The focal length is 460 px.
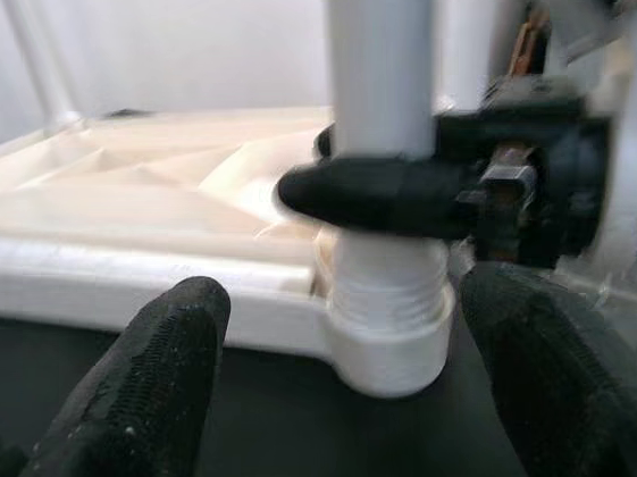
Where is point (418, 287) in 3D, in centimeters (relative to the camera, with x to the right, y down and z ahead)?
(4.1, 2.0, 19.0)

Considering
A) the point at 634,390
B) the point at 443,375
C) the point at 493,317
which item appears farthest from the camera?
the point at 443,375

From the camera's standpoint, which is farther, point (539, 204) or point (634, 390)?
point (539, 204)

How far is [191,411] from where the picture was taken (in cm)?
7.5

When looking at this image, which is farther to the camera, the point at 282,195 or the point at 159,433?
the point at 282,195

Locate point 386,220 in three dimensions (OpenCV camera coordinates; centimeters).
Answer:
(2.3, -0.6, 15.4)

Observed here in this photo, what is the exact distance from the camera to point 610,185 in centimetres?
12.6

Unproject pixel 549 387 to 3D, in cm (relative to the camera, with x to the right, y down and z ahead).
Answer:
(3.4, 2.2, 6.8)

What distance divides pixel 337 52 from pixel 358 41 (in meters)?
0.010

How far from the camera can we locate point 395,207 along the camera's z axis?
150 millimetres

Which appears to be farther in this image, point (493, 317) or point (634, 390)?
point (493, 317)

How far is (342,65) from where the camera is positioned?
160 millimetres

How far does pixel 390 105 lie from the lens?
0.515ft

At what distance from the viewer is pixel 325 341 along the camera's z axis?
22.6 cm

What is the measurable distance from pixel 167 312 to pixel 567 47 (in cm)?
13.9

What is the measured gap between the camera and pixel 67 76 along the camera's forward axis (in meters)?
0.445

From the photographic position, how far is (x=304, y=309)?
226 mm

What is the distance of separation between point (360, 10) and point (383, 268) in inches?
3.67

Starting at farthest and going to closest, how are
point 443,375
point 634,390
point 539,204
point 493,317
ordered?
point 443,375 → point 539,204 → point 493,317 → point 634,390

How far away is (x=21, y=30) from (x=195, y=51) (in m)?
0.443

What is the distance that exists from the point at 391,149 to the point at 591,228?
6.6 centimetres

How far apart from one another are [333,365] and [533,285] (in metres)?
0.170

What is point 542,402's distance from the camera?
70mm
